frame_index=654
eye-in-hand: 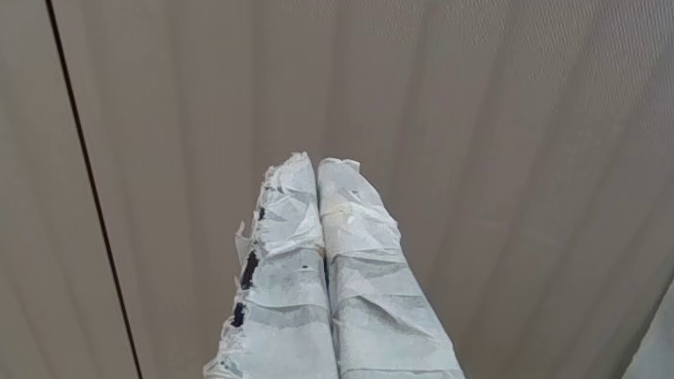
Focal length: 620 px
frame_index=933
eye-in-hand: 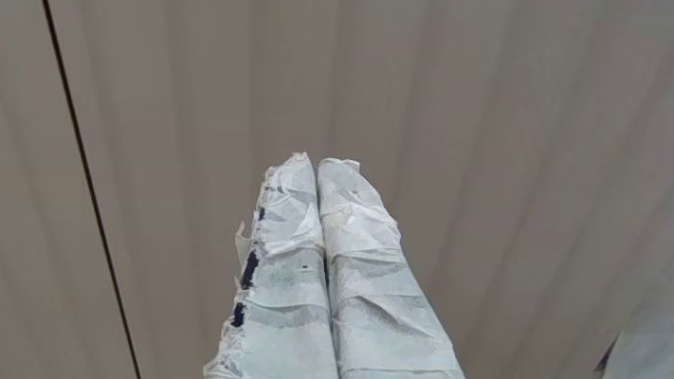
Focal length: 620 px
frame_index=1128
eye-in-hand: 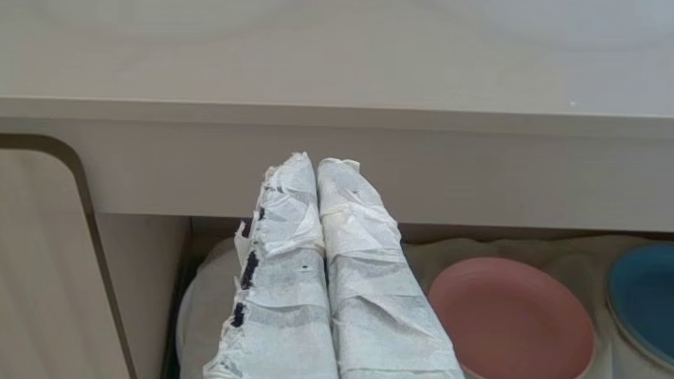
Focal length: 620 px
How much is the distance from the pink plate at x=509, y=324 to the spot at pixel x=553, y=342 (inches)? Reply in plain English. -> The pink plate at x=509, y=324 and the spot at pixel x=553, y=342 sit about 2.1in from each other.
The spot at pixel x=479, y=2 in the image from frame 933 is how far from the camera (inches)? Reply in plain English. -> Seen from the camera, the spot at pixel x=479, y=2 in the image from frame 933 lies at a depth of 12.7in.
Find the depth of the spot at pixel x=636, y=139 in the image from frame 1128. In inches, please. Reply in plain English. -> The z-distance from the camera to the spot at pixel x=636, y=139 in the image from frame 1128 is 15.5in.
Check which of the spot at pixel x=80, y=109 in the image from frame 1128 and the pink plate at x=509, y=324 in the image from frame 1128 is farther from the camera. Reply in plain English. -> Between the spot at pixel x=80, y=109 in the image from frame 1128 and the pink plate at x=509, y=324 in the image from frame 1128, the one lying at greater depth is the pink plate at x=509, y=324 in the image from frame 1128.
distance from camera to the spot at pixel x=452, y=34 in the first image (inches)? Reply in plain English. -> The camera sees the spot at pixel x=452, y=34 in the first image at a depth of 13.5in.
